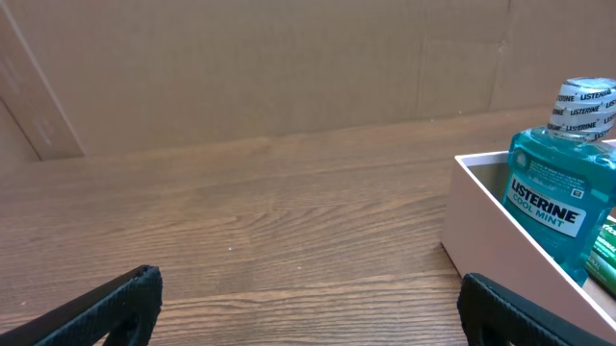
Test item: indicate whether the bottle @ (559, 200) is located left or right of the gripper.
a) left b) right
b
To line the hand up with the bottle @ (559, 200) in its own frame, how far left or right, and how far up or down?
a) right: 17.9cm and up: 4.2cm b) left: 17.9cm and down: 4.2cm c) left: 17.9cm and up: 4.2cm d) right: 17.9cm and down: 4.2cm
d
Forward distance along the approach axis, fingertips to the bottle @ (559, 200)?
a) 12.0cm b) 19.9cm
a
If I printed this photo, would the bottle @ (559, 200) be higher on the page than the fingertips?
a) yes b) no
a
